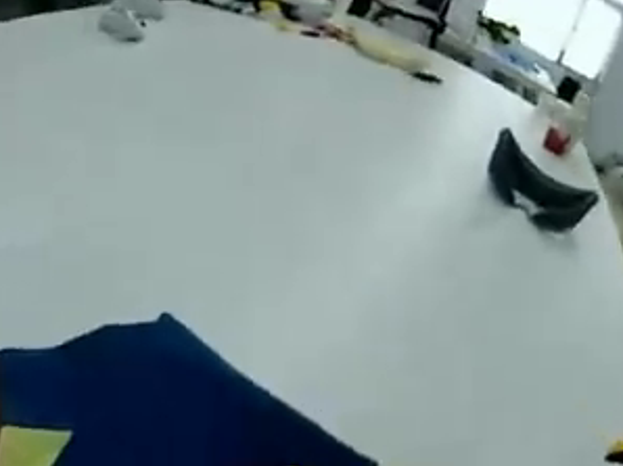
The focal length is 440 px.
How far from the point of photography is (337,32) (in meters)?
1.13

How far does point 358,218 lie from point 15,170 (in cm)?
31.3

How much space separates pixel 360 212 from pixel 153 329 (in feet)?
0.80

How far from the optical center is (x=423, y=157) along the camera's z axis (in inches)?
23.53

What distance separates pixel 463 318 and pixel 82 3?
2.78 metres

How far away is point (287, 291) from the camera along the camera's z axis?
0.31 m

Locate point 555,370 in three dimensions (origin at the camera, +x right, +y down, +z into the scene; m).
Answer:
(0.218, 0.114, 0.336)

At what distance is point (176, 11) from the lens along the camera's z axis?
3.010 feet

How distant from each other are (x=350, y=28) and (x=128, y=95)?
0.92 meters

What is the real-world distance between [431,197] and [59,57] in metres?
0.55

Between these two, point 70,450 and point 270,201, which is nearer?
point 70,450

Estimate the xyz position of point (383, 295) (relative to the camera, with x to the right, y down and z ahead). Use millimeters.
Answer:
(56, 48, 338)

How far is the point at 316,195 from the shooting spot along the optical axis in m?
0.42

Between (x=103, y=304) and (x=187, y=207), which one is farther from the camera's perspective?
(x=187, y=207)

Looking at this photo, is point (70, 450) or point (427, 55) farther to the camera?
point (427, 55)

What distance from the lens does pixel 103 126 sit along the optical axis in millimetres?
412

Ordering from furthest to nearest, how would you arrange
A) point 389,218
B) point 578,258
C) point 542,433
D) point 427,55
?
point 427,55, point 578,258, point 389,218, point 542,433

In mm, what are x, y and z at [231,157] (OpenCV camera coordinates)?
(-78, -75, 431)

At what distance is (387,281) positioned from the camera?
35.4cm

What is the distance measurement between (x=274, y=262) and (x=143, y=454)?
0.18 metres

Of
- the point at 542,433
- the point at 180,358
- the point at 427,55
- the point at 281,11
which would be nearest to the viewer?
the point at 180,358

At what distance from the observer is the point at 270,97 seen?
60.0 cm

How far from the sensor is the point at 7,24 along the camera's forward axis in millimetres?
638
